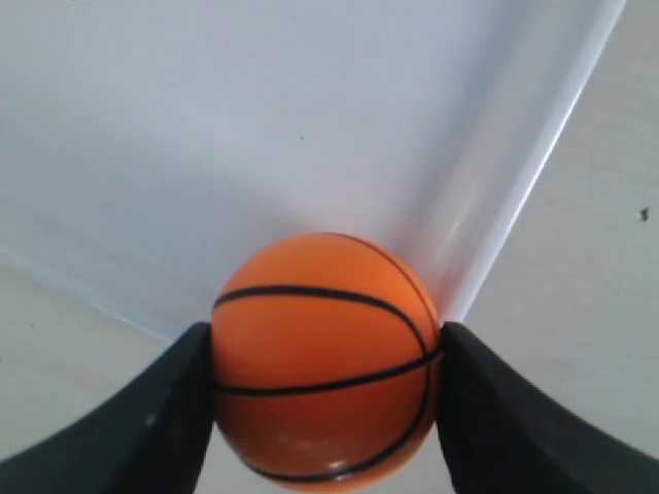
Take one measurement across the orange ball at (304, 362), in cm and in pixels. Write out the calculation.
Actual size: about 4.8 cm
Edge pixels: (213, 362), (439, 362)
Size in the image = 439 - 213 = 226 px
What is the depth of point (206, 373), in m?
0.105
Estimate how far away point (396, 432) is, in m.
0.074
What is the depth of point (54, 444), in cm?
7.1
